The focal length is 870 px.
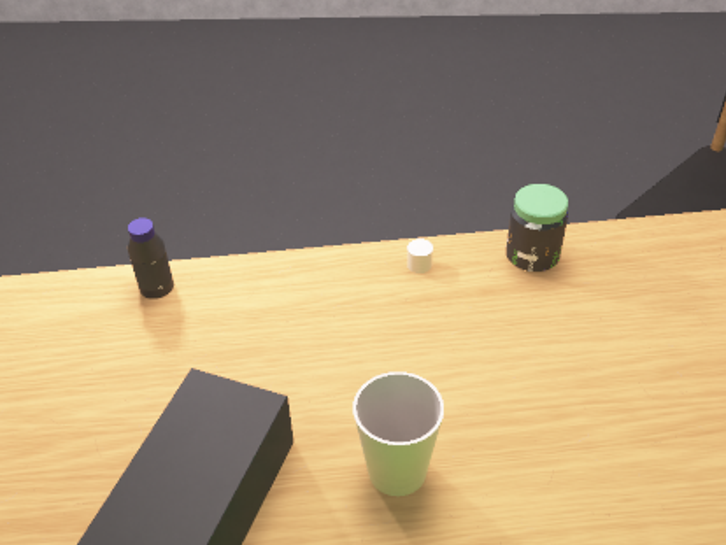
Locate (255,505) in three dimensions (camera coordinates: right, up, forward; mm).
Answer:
(-109, -236, 870)

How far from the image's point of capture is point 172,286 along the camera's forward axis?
3.672 feet

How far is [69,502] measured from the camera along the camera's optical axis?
0.898 metres

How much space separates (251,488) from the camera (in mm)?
847

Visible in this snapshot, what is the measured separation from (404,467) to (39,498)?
388mm

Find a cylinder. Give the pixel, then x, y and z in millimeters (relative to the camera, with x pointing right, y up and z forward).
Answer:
(419, 256), at (72, 19, 1112)

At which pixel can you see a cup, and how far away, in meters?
[398,419], 0.909 meters

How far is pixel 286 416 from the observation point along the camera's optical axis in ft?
2.953

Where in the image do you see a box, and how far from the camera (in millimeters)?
(181,510), 793 millimeters

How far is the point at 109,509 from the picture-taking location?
796mm

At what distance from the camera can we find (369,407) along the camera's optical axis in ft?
2.884

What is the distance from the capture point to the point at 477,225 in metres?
2.621

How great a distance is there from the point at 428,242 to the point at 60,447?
511 mm

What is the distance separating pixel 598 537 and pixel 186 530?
0.404m

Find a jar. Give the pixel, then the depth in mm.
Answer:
(537, 226), 1073 mm

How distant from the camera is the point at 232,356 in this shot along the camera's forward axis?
1037 mm

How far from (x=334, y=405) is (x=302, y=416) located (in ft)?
0.125

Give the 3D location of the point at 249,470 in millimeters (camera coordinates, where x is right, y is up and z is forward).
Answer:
(-109, -191, 830)
